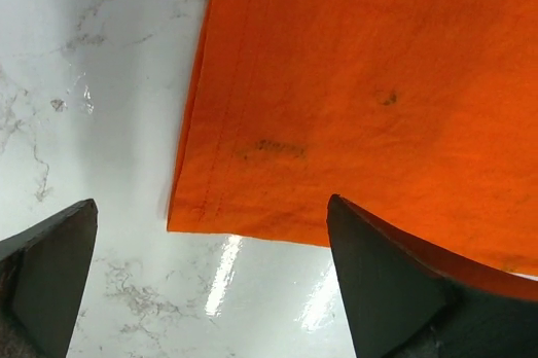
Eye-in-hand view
(1) With the gripper at the image centre, which of its sides is more likely to bump the orange cloth at (365, 70), left or right?
Options: left | right
Solution: right
(2) If the frame stays fixed, which way must the picture move to put the marble at (38, 33) in the centre, left or right?
Options: left | right
Solution: right
